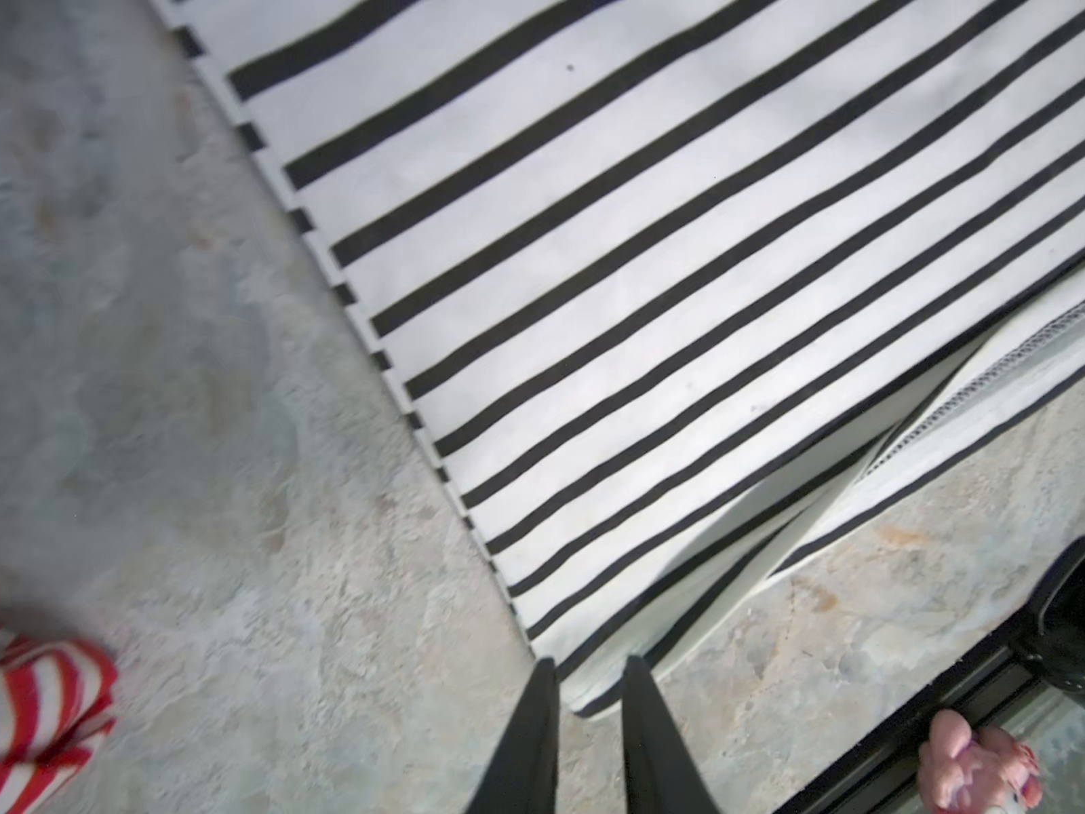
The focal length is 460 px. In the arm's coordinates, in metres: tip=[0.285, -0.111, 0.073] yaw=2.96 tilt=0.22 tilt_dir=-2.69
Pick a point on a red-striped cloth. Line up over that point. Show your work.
Red-striped cloth: at (53, 685)
Spot straight below the gripper: (548, 505)
Offset right in the picture ≈ -0.137 m
Offset up in the picture ≈ -0.024 m
Picture right, in the arm's axes = (cos(yaw), sin(yaw)) = (cos(2.96), sin(2.96)) = (-0.984, 0.181)
Picture up, in the arm's axes = (-sin(yaw), cos(yaw)) = (-0.181, -0.984)
Move = offset right * picture right + offset up * picture up = -0.137 * (-0.984, 0.181) + (-0.024) * (-0.181, -0.984) = (0.139, -0.001) m
New position = tip + move = (0.285, -0.111) + (0.139, -0.001) = (0.424, -0.112) m
Length of the move = sqrt(0.139^2 + (-0.001)^2) = 0.139 m
Already lined up (within 0.02 m)? 0.139 >= 0.02, so no
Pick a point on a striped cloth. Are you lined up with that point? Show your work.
Striped cloth: at (677, 233)
Spot straight below the gripper: (548, 505)
Offset right in the picture ≈ 0.042 m
Offset up in the picture ≈ 0.083 m
Picture right, in the arm's axes = (cos(yaw), sin(yaw)) = (cos(2.96), sin(2.96)) = (-0.984, 0.181)
Picture up, in the arm's axes = (-sin(yaw), cos(yaw)) = (-0.181, -0.984)
Move = offset right * picture right + offset up * picture up = 0.042 * (-0.984, 0.181) + 0.083 * (-0.181, -0.984) = (-0.056, -0.074) m
New position = tip + move = (0.285, -0.111) + (-0.056, -0.074) = (0.229, -0.185) m
Length of the move = sqrt((-0.056)^2 + (-0.074)^2) = 0.093 m
Lined up (within 0.02 m)? 0.093 >= 0.02, so no
